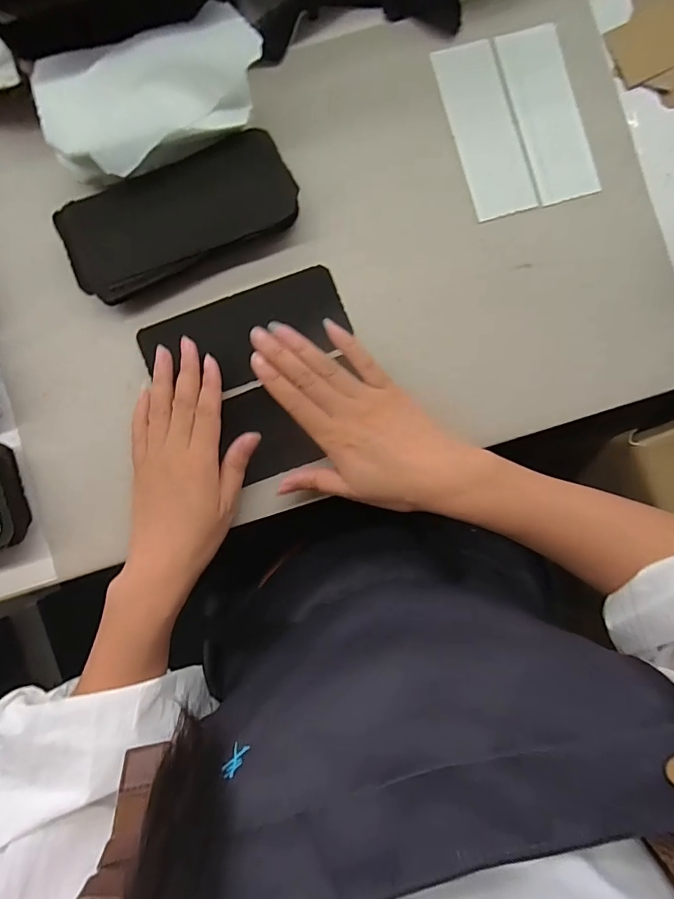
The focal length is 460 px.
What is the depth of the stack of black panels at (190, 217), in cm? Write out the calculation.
Edge pixels: (70, 265), (291, 172)
Actual span ≈ 19.3 cm
Apparent span = sqrt((291 - 70)^2 + (265 - 172)^2) = 240 px
Depth = focal length * actual span / apparent span = 460 * 19.3 / 240 = 37.0 cm
